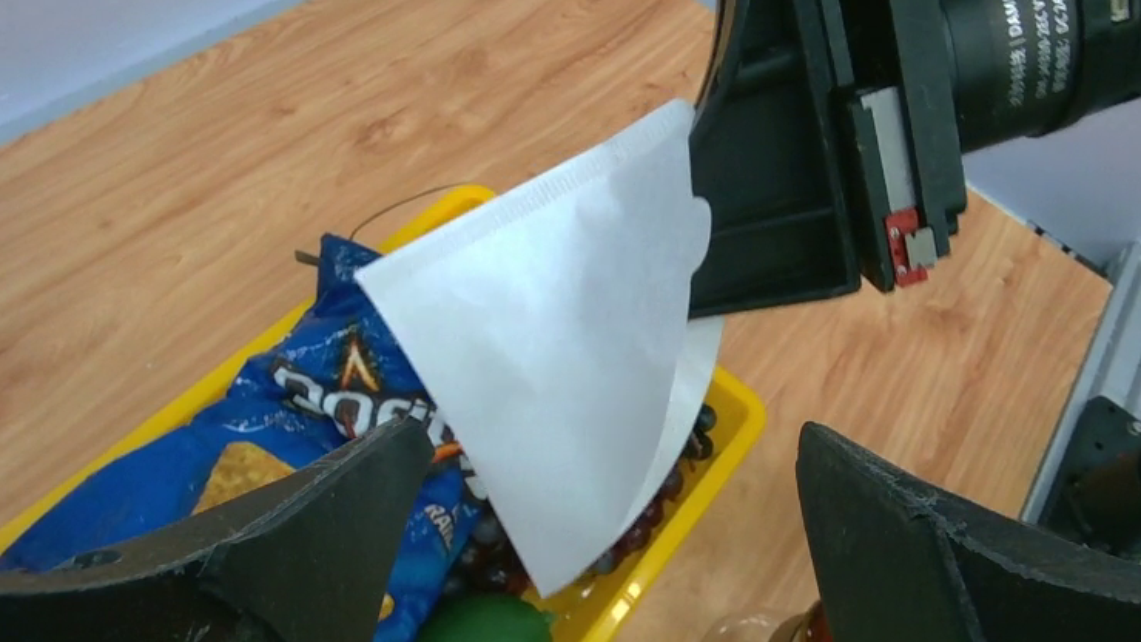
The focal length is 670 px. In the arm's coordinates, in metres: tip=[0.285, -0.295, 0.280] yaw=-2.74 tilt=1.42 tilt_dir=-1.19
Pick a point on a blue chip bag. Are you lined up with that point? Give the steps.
Blue chip bag: pixel (327, 383)
Where the gripper would land, going straight down: (569, 522)
Error right in the picture ≈ -0.110 m
Error up in the picture ≈ 0.092 m
Picture right, in the arm's axes = (cos(yaw), sin(yaw)) = (cos(-2.74), sin(-2.74)) = (-0.920, -0.391)
Picture up, in the arm's axes = (-sin(yaw), cos(yaw)) = (0.391, -0.920)
Move = error right * picture right + error up * picture up = -0.110 * (-0.920, -0.391) + 0.092 * (0.391, -0.920) = (0.137, -0.042) m
New position = tip + move = (0.285, -0.295) + (0.137, -0.042) = (0.422, -0.337) m
Length of the move = sqrt(0.137^2 + (-0.042)^2) = 0.143 m
Lined up (within 0.02 m)? 0.143 >= 0.02, so no
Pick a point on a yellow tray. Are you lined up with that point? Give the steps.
Yellow tray: pixel (591, 607)
Where the gripper would land, going straight down: (569, 522)
Error right in the picture ≈ 0.031 m
Error up in the picture ≈ 0.003 m
Picture right, in the arm's axes = (cos(yaw), sin(yaw)) = (cos(-2.74), sin(-2.74)) = (-0.920, -0.391)
Picture up, in the arm's axes = (-sin(yaw), cos(yaw)) = (0.391, -0.920)
Move = error right * picture right + error up * picture up = 0.031 * (-0.920, -0.391) + 0.003 * (0.391, -0.920) = (-0.027, -0.015) m
New position = tip + move = (0.285, -0.295) + (-0.027, -0.015) = (0.258, -0.310) m
Length of the move = sqrt((-0.027)^2 + (-0.015)^2) = 0.031 m
Lined up (within 0.02 m)? 0.031 >= 0.02, so no
